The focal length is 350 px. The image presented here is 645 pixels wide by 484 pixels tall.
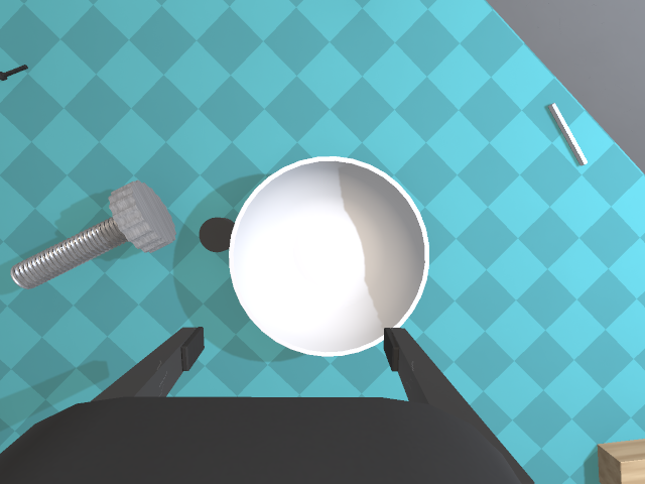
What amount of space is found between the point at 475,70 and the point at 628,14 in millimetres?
407

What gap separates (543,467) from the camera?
0.958 ft

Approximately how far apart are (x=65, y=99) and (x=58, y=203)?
0.08 metres

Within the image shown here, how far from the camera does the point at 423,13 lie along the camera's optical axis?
0.875 ft

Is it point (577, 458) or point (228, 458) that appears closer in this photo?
point (228, 458)

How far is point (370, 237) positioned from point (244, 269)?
97 millimetres

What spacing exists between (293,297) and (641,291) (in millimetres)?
279

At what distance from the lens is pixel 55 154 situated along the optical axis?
0.869 feet

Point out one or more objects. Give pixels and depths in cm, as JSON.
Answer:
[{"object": "bowl", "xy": [329, 256], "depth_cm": 27.2}, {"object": "bolt", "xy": [132, 220], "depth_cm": 22.3}, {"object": "block", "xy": [622, 462], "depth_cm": 27.0}, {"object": "cap", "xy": [216, 234], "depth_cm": 25.5}]

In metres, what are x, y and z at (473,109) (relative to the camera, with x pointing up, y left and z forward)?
(0.102, -0.116, 0.272)

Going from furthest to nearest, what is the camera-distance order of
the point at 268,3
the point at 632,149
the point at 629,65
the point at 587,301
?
the point at 632,149 > the point at 629,65 > the point at 587,301 > the point at 268,3

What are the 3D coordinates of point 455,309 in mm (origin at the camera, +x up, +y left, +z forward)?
(-53, -105, 281)

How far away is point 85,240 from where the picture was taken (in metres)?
0.24

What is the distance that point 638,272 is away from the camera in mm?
284

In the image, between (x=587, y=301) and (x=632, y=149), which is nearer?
(x=587, y=301)

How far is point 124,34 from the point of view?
0.26 meters

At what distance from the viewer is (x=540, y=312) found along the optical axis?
0.28m

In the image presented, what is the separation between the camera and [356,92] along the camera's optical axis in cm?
26.9
